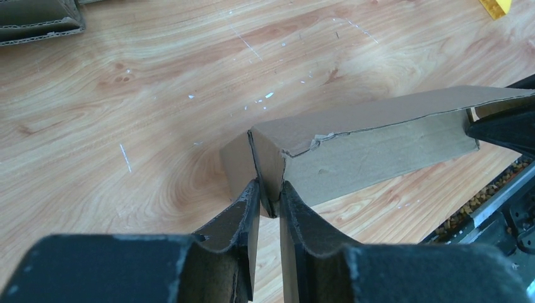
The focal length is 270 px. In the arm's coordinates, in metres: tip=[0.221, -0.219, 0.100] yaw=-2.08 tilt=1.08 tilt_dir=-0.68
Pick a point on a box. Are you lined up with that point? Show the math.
Box: at (337, 149)
Where the gripper would land, going straight down: (236, 189)
Gap right in the image ≈ 0.051 m
Gap up in the image ≈ 0.025 m
Image right, in the arm's axes = (cos(yaw), sin(yaw)) = (cos(-2.08), sin(-2.08)) = (-0.487, -0.873)
Image up, in the arm's axes = (-sin(yaw), cos(yaw)) = (0.873, -0.487)
Move = gap right · image right + gap up · image up = 0.051 · (-0.487, -0.873) + 0.025 · (0.873, -0.487) = (-0.003, -0.057) m
Target = tip + move = (0.221, -0.219) + (-0.003, -0.057) = (0.218, -0.276) m
Length of the move = √((-0.003)² + (-0.057)²) = 0.057 m
Lined up (within 0.02 m)? 0.057 ≥ 0.02, so no
